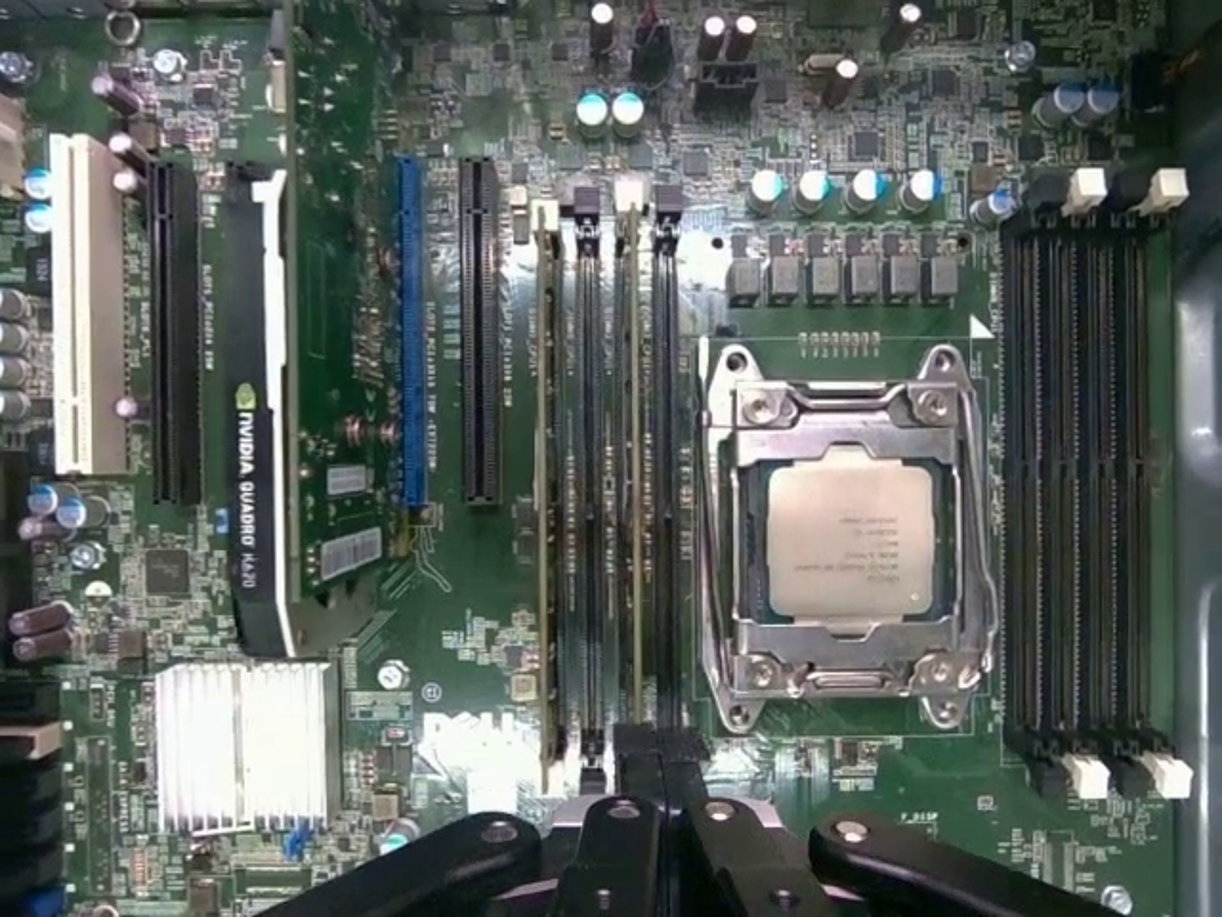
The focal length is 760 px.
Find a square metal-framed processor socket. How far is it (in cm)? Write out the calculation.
Location: (852, 535)
Opposite edges: (846, 383), (848, 699)
Span in the image = √((848 - 846)² + (699 - 383)²) = 316 px
Actual span ≈ 8.3 cm
Distance from the camera = focal length · actual span / span in the image = 760 · 8.3 / 316 = 20.0 cm
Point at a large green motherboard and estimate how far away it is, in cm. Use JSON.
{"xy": [384, 304], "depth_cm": 17.9}
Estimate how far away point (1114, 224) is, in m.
0.19
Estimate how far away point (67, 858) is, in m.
0.20
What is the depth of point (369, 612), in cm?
17.7
